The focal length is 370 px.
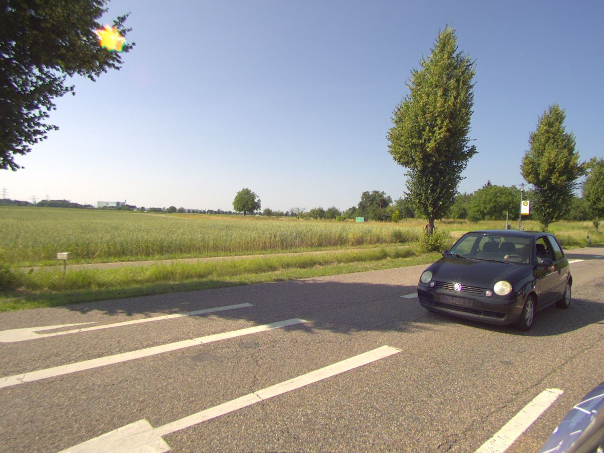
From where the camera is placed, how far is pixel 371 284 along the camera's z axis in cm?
947

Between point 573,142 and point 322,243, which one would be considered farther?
point 573,142

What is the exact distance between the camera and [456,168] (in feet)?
63.2

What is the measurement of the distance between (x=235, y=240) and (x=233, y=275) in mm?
6990

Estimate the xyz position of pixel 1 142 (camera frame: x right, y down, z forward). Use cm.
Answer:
(-580, -155, 696)

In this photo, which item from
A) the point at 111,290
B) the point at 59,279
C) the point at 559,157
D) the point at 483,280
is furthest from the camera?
the point at 559,157

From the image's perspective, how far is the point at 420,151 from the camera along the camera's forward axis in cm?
1898

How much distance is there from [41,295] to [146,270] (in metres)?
3.42

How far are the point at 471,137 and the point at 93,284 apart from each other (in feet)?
56.5

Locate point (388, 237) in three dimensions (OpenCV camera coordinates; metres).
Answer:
(6.09, 0.76, 26.76)

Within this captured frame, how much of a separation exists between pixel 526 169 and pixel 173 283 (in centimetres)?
3308

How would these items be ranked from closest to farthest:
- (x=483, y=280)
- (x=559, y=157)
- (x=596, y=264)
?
(x=483, y=280), (x=596, y=264), (x=559, y=157)

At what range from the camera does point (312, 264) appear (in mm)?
14254

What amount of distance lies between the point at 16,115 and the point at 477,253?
34.3 ft

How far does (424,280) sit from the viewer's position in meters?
6.21

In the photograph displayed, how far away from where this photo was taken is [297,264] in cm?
1372

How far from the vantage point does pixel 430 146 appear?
18.0 metres

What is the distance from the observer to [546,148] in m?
33.0

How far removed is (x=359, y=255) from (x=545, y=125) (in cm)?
2630

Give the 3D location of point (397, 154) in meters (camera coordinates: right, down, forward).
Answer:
(5.12, -3.73, 20.45)

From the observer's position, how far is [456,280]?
592 centimetres

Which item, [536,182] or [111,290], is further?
[536,182]

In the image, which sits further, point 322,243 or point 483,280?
point 322,243
